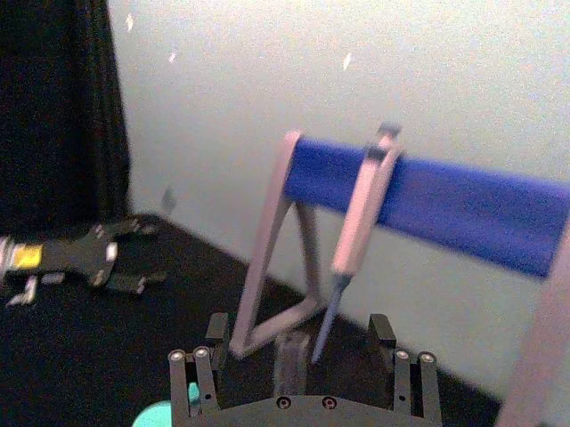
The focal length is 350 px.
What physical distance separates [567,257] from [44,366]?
0.522m

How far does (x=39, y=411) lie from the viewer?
353mm

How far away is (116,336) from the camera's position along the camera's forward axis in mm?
460

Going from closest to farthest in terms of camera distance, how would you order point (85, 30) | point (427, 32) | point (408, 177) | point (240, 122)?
point (408, 177) → point (427, 32) → point (240, 122) → point (85, 30)

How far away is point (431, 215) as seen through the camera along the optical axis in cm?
29.3

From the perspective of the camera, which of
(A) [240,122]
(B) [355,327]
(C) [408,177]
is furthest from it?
(A) [240,122]

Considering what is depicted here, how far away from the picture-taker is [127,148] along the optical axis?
3.102 ft

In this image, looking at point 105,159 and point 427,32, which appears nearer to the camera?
point 427,32

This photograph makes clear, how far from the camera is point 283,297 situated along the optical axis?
56.9 centimetres

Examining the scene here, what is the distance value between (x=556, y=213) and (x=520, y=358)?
10.4 centimetres

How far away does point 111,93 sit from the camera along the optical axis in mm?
891

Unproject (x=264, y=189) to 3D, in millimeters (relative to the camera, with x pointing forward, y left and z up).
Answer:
(609, 31, 43)

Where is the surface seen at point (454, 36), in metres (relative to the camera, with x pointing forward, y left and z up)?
(0.359, -0.177, 0.183)

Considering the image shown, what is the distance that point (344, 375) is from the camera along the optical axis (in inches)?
16.37

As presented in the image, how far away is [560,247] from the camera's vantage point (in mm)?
230

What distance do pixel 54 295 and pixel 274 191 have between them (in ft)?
1.319

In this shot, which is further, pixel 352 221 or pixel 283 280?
pixel 283 280

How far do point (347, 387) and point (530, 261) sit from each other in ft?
0.814

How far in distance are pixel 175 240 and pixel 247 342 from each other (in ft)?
1.251

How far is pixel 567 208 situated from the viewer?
0.760 feet

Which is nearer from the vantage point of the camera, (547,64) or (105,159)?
(547,64)

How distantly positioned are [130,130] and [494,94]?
0.843 meters

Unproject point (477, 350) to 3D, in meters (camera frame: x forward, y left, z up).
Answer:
(0.408, -0.229, -0.162)
